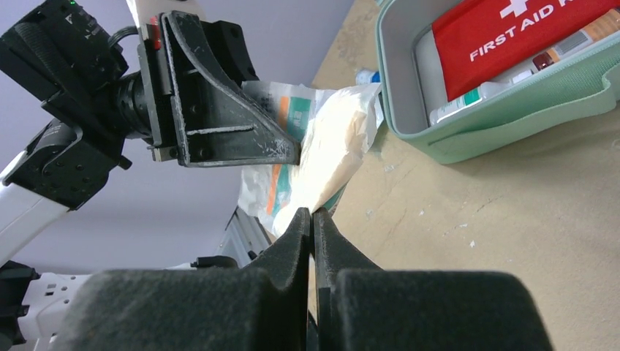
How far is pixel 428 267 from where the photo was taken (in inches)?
14.03

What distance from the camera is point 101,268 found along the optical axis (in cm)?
69.7

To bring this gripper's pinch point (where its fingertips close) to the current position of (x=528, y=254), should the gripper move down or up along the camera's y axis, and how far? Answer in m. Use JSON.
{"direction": "down", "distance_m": 0.051}

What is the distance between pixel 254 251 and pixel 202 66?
52.4cm

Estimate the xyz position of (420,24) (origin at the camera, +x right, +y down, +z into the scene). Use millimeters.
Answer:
(144, -217, 437)

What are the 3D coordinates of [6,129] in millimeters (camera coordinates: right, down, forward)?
(-506, -84, 513)

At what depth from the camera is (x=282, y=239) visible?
10.2 centimetres

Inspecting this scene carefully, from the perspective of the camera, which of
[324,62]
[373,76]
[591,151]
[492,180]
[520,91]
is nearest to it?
[520,91]

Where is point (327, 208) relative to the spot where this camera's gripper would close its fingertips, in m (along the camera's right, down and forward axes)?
(0.007, -0.002, -0.004)

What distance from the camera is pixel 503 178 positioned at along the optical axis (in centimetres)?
32.0

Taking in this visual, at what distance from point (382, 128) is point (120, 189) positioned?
530 millimetres

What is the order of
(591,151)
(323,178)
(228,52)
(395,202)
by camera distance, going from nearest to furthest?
(323,178), (228,52), (591,151), (395,202)

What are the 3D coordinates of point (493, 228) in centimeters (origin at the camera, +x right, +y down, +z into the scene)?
(17.6, 4.7, 31.4)

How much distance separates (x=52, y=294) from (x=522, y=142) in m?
0.56

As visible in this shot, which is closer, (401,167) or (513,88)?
(513,88)

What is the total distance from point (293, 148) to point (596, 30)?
0.26 meters

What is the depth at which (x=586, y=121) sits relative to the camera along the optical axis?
0.28 metres

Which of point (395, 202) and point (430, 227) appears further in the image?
point (395, 202)

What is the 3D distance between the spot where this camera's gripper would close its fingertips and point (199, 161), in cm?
10.4

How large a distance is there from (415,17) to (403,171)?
0.21 meters

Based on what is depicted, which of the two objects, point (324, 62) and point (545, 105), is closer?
point (545, 105)

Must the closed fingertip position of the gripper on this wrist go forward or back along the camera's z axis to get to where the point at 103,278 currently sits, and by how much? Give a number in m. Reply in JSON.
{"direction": "back", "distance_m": 0.115}

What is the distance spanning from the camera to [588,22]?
0.919 feet

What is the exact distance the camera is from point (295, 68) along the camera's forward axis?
0.68 m

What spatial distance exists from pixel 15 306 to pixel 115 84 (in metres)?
0.31

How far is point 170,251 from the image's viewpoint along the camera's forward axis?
75.7 centimetres

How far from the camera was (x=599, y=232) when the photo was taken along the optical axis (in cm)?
25.1
